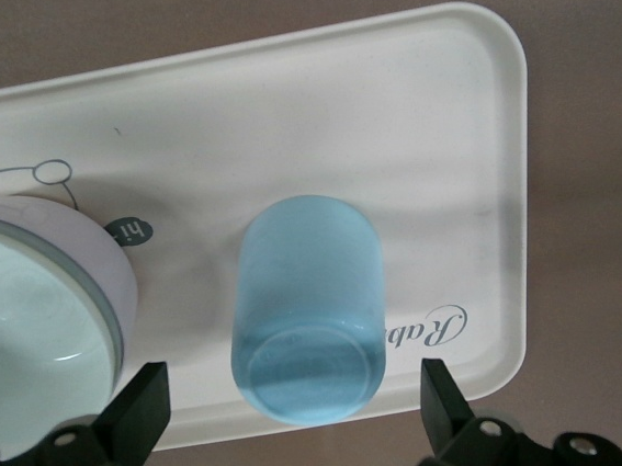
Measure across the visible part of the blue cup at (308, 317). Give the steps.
Actual span ≈ 10.2 cm
Endpoints: (308, 195), (308, 425)
Span in pixels = 425 - 195 = 230 px
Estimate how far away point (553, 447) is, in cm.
10.2
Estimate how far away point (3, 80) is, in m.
0.189
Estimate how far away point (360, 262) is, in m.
0.179
